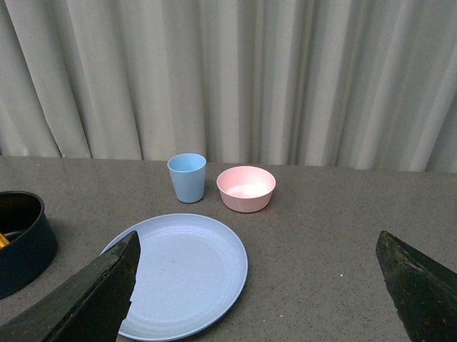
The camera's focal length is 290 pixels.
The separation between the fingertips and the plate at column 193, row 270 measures 36.0 cm.
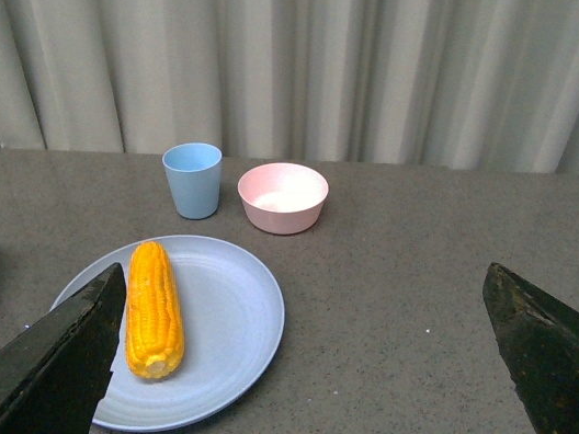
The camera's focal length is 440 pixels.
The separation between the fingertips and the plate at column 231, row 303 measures 37.2 cm.
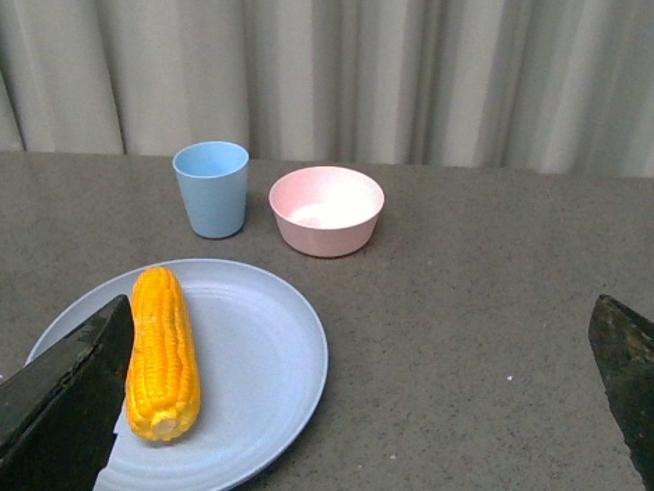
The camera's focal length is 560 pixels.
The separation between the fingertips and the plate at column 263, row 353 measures 36.8 cm.
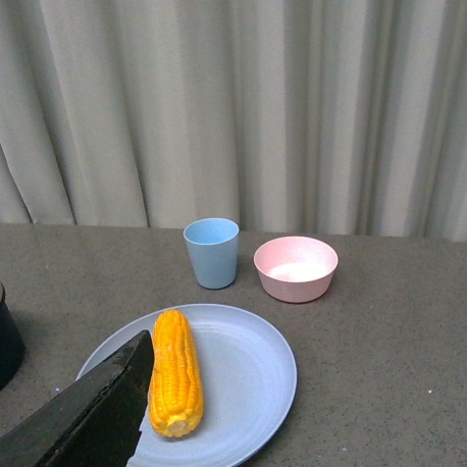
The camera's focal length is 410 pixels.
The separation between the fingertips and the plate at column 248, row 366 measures 37.2 cm.
